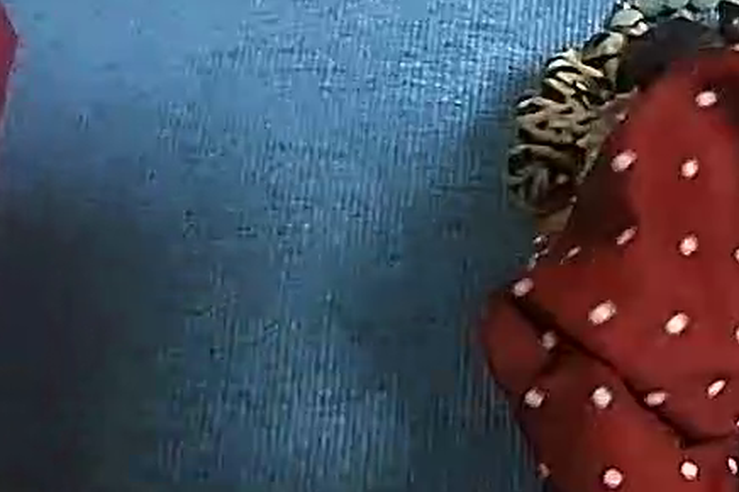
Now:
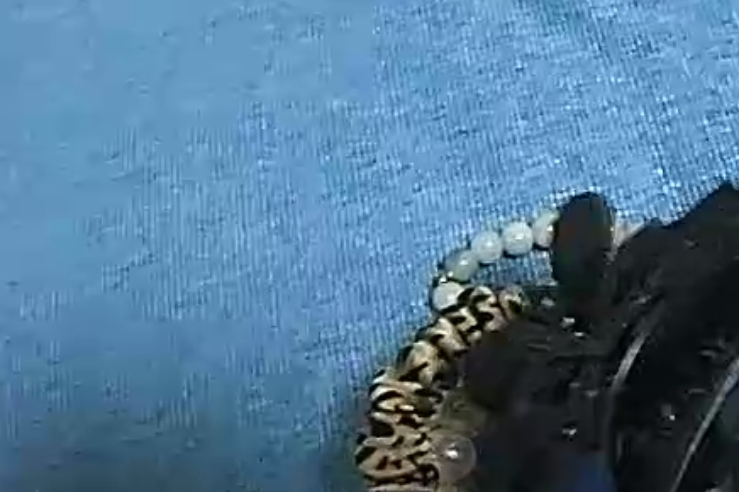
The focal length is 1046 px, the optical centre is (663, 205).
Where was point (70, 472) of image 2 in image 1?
[185, 79]
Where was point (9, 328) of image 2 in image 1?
out of view
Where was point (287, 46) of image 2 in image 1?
out of view
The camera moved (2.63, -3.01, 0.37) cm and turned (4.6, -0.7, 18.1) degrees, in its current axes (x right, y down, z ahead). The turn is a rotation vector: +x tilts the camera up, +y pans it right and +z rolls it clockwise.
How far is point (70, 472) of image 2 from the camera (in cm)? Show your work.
In image 1: (185, 79)
Lens distortion: too large to triangulate
Depth by eye ≈ 16.0 cm
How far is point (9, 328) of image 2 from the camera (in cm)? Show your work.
In image 1: out of view, so can't triangulate
Depth by eye ≈ 17.4 cm
